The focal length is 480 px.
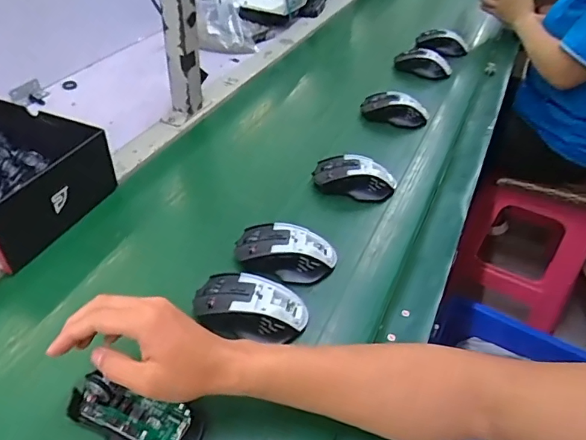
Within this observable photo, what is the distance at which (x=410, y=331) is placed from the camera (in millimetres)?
507

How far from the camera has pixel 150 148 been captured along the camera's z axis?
737 mm

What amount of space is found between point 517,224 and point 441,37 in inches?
29.35

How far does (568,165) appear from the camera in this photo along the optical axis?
1153mm

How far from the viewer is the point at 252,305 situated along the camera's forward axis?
1.563ft

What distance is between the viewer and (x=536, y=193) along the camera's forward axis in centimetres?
116.2

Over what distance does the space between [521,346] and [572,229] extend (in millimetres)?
331

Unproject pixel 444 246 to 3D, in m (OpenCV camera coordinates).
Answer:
(0.193, 0.034, 0.612)

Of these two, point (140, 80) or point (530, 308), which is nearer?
point (140, 80)

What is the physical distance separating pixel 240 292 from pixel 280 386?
0.119 metres

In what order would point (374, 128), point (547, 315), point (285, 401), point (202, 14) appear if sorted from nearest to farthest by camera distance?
point (285, 401) < point (374, 128) < point (202, 14) < point (547, 315)

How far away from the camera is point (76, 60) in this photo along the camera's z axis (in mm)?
1025

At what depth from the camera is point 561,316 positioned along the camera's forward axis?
1.313 m

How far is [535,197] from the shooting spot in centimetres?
117.2

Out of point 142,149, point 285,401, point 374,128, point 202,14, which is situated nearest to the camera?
point 285,401

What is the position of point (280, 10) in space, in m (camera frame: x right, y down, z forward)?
(-0.028, -0.468, 1.073)

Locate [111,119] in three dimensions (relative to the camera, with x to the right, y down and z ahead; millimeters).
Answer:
(-297, -165, 788)

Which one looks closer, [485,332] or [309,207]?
[309,207]

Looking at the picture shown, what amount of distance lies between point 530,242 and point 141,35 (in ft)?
4.344

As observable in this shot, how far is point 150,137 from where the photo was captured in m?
0.757

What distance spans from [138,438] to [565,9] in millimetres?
1100

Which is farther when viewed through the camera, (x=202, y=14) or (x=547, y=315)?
(x=547, y=315)

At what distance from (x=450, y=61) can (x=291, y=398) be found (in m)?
0.872
